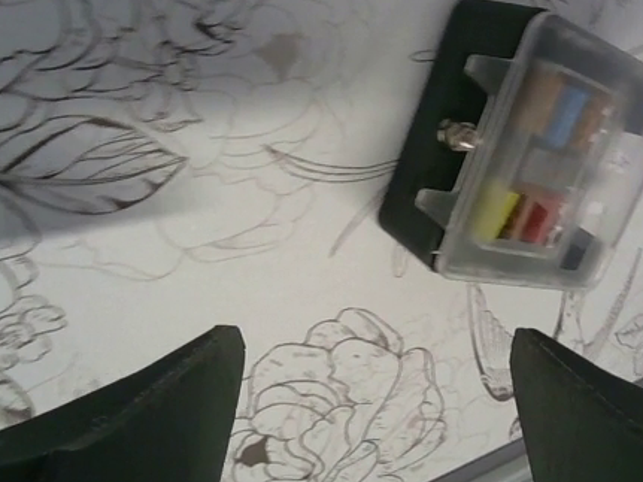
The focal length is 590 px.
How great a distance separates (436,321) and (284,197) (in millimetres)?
98

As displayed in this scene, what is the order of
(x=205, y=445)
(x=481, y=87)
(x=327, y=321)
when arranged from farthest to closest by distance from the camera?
(x=327, y=321)
(x=481, y=87)
(x=205, y=445)

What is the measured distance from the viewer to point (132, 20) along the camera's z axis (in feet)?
0.50

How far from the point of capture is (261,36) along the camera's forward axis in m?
0.17

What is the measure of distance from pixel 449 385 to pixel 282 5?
0.617 ft

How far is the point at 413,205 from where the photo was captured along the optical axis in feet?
0.64

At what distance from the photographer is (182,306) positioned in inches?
7.58

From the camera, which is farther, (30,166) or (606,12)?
(606,12)

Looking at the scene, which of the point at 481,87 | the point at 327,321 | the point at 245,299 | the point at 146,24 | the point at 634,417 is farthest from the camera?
the point at 327,321

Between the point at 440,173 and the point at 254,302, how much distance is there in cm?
7.7

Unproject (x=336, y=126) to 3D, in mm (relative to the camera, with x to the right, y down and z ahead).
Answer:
(5, -36, 188)

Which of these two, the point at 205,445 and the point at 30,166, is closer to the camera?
the point at 205,445

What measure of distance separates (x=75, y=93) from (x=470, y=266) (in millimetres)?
125

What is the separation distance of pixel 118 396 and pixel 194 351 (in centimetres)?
2.7

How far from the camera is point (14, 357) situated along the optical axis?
17.6cm

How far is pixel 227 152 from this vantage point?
177 millimetres

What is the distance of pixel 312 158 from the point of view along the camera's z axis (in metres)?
0.19

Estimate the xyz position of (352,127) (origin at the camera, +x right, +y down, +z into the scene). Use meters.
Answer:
(0.011, -0.037, 0.191)

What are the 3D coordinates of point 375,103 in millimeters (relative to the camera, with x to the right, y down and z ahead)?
(18, -44, 191)

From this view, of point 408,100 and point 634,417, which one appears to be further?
point 408,100

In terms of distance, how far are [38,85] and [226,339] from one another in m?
0.08

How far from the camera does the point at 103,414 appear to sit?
91mm

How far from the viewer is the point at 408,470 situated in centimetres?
28.9
